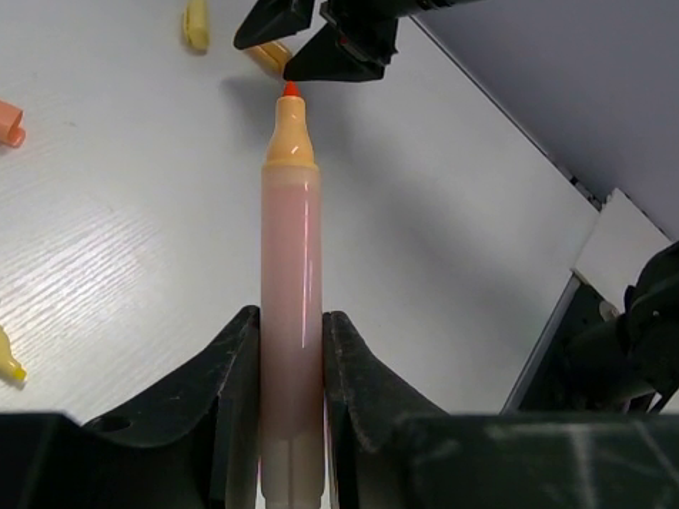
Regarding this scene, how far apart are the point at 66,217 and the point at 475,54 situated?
21.28 inches

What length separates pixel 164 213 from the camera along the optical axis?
358 mm

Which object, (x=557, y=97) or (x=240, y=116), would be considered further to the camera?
(x=557, y=97)

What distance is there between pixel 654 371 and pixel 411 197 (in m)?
0.227

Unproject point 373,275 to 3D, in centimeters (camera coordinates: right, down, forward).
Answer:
(2.5, 1.6, 42.2)

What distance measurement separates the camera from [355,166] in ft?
1.554

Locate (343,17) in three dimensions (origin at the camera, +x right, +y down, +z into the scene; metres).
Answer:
(0.002, -0.159, 0.376)

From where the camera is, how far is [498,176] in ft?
1.892

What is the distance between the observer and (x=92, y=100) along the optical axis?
373 mm

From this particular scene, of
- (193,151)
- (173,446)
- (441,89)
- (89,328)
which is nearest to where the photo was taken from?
(173,446)

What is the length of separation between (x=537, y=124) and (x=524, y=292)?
280mm

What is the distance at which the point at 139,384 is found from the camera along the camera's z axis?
29.8cm

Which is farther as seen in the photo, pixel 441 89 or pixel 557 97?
pixel 557 97

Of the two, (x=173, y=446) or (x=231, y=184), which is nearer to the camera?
(x=173, y=446)

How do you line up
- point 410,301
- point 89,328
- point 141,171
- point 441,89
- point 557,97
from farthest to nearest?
point 557,97
point 441,89
point 410,301
point 141,171
point 89,328

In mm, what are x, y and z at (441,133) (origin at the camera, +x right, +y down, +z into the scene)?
(102, -121, 563)

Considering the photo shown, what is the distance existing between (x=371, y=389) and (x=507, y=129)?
59.7 cm

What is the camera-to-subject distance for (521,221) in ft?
1.823

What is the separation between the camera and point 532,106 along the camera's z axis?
684 mm

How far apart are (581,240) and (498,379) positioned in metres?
0.236

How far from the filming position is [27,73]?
0.357 metres

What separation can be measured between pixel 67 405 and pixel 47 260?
3.30 inches

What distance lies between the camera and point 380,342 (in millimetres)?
394
